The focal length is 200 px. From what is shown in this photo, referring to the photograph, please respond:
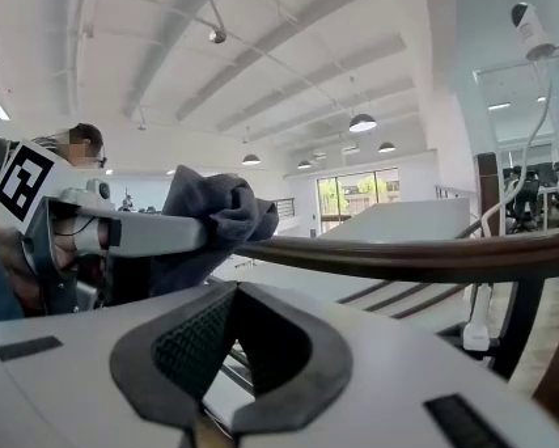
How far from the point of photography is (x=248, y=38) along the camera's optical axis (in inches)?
92.49

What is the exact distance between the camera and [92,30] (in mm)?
1055

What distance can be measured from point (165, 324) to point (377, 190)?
7.407 metres

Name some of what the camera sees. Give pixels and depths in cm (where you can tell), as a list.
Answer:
- handrail [441,249]
- cloth [212,210]: 15.2 cm

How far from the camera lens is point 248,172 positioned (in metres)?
5.925

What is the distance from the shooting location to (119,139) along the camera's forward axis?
11.611ft

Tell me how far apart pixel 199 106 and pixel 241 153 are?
2.130 m

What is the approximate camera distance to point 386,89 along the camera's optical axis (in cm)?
396.5

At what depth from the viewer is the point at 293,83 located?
3.773 m

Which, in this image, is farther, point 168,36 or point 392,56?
point 392,56

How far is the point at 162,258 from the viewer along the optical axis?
152 millimetres

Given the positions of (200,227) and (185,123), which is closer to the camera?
(200,227)

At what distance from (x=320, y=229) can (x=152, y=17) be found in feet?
22.498

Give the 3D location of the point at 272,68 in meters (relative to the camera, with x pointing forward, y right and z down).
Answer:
(3.177, -0.025, -3.016)

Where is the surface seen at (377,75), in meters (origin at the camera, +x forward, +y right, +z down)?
(3.477, 2.300, -3.105)

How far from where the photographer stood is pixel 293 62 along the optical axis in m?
3.065

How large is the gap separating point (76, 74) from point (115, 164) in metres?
2.405

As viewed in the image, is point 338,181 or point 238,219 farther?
point 338,181
